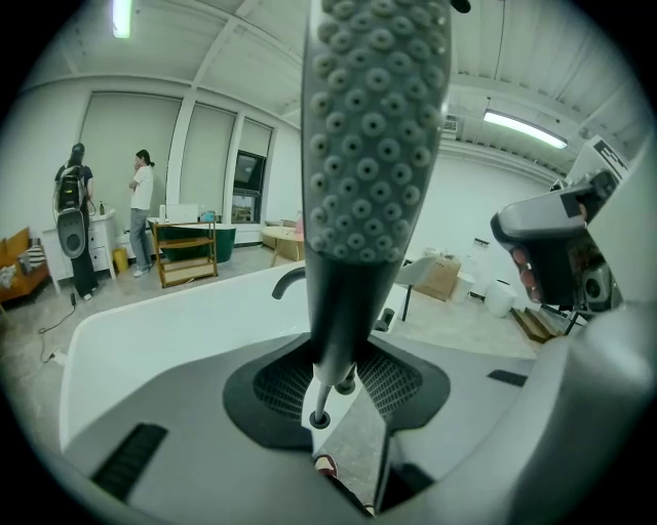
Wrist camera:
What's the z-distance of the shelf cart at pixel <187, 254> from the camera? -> roughly 1.55 meters
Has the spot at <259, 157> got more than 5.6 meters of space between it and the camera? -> no
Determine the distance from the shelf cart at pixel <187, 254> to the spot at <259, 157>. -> roughly 2.26 meters
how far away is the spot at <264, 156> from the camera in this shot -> roughly 2.67 meters
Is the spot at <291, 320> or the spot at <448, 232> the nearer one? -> the spot at <291, 320>
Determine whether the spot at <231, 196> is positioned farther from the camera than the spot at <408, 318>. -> yes
